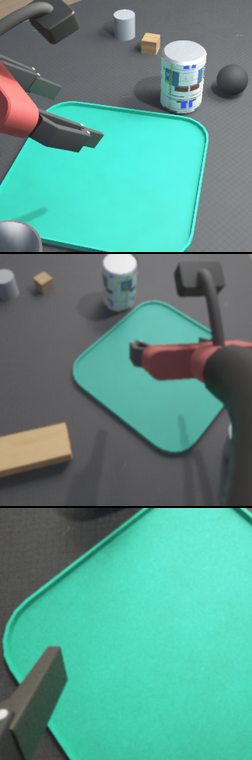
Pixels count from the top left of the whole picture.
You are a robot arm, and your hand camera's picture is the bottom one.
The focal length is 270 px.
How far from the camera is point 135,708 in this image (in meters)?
0.26

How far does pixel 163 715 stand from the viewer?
0.828ft

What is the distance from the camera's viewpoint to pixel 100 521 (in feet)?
1.03

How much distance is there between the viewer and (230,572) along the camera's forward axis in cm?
26.7

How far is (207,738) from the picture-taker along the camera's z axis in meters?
0.24

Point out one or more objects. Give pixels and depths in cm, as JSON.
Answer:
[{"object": "tray", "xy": [191, 665], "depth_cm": 25.6}]
